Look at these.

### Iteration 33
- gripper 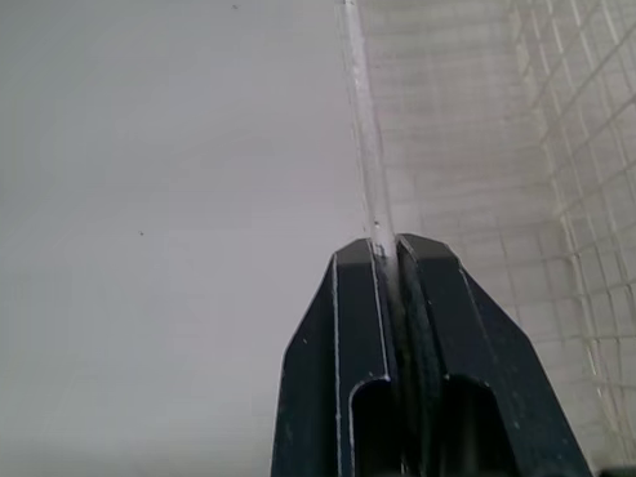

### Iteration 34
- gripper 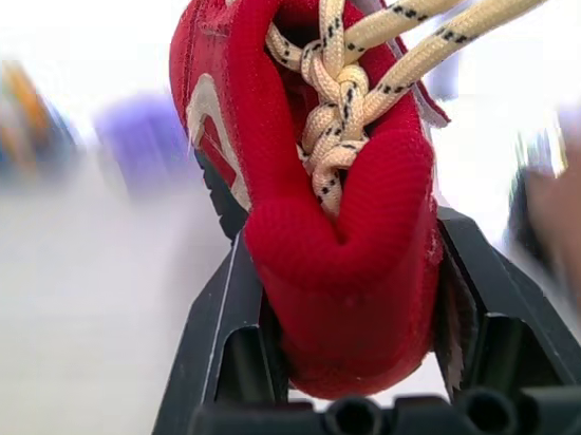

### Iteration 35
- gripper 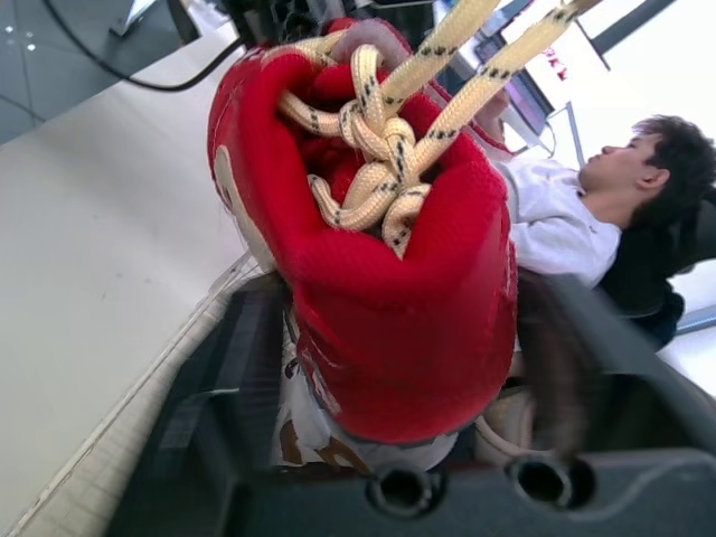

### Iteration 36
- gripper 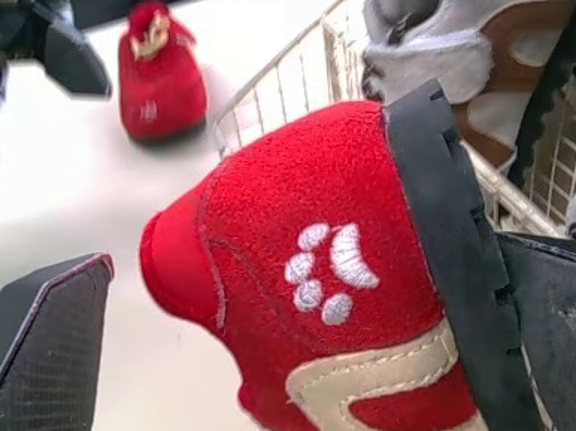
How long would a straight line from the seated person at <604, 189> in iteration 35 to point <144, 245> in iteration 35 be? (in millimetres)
1090
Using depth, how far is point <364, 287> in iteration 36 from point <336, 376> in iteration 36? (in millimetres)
21
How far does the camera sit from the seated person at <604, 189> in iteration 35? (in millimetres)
1086
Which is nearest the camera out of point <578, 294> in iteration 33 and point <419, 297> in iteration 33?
point <419, 297> in iteration 33
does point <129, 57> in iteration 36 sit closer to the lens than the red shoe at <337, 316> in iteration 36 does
No.
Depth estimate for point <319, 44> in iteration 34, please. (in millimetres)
66
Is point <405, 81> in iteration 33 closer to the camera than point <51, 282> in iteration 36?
No.
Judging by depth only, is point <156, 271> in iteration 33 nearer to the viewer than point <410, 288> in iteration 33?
No.
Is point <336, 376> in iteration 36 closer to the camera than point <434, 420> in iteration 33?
No.
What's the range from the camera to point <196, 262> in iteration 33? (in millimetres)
197
